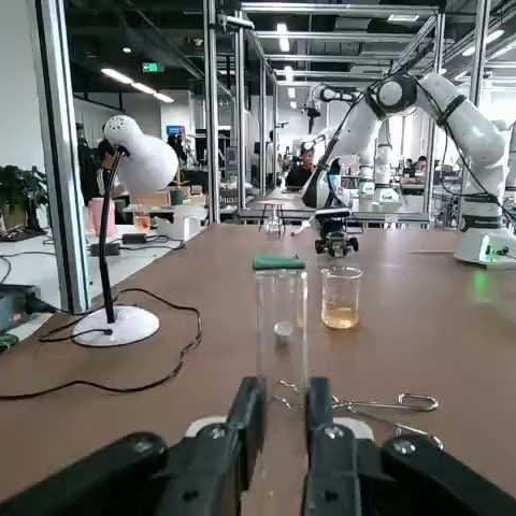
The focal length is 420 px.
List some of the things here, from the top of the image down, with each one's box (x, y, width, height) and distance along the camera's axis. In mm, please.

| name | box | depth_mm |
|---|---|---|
| white desk lamp | [73, 115, 105, 232] | 707 |
| glass beaker | [133, 213, 17, 17] | 1927 |
| black power adapter | [121, 233, 26, 12] | 1534 |
| black power adapter | [89, 242, 31, 15] | 1369 |
| green cloth | [253, 254, 52, 17] | 1191 |
| glass beaker | [321, 266, 41, 63] | 740 |
| metal tongs | [332, 393, 112, 57] | 524 |

